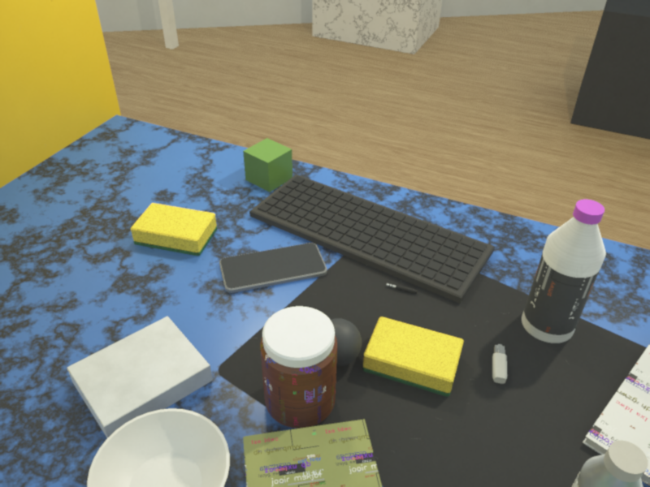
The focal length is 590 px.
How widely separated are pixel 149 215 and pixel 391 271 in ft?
1.22

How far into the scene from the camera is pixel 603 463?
19.51 inches

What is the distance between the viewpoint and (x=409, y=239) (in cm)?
88.0

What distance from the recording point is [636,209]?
7.428 ft

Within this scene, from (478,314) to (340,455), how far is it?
0.30 m

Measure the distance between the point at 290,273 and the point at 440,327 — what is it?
22.0cm

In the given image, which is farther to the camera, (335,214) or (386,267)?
(335,214)

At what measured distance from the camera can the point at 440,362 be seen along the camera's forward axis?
26.91 inches

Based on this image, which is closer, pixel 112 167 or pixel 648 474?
pixel 648 474

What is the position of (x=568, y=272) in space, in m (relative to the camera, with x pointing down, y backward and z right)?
(0.033, -0.677, 0.278)

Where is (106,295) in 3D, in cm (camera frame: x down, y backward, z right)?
(7.1, -80.4, -29.6)

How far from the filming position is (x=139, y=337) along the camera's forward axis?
70.9 centimetres

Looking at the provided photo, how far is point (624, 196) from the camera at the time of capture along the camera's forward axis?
7.634 ft

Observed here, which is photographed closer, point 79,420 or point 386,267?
point 79,420

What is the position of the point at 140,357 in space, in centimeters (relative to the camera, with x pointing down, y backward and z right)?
(13.2, -68.6, -21.3)

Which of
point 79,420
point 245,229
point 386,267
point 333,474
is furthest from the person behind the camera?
point 245,229

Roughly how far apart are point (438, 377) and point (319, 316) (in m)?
0.16

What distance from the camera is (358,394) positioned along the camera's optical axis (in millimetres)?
684

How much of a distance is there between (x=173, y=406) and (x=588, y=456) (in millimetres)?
454

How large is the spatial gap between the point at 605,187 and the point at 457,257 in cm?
181.2

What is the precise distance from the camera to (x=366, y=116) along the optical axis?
2.82 meters

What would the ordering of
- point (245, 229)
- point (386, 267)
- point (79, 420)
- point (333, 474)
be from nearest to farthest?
point (333, 474)
point (79, 420)
point (386, 267)
point (245, 229)

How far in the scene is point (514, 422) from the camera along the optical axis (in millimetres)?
658
